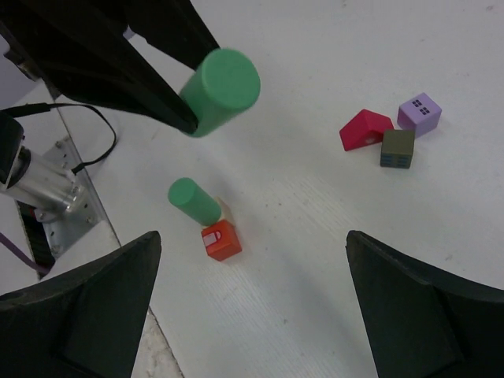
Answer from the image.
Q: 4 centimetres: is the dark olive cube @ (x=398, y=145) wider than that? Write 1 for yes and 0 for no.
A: 0
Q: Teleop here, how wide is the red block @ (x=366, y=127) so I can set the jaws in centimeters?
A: approximately 3.7 centimetres
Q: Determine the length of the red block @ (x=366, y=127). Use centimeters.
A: approximately 5.6 centimetres
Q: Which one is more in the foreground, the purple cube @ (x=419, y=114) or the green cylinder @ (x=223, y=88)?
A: the green cylinder
